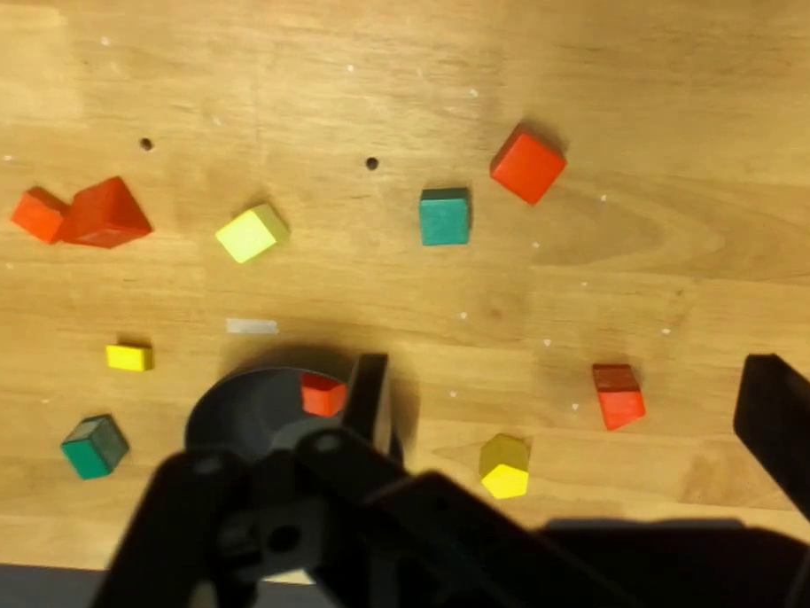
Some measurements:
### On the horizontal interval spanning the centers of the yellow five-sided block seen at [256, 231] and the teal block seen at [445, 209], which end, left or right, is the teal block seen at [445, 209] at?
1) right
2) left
1

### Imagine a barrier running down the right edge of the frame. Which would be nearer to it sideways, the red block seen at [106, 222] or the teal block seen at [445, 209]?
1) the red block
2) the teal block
2

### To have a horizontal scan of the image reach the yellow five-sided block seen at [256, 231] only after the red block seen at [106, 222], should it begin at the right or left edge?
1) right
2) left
2

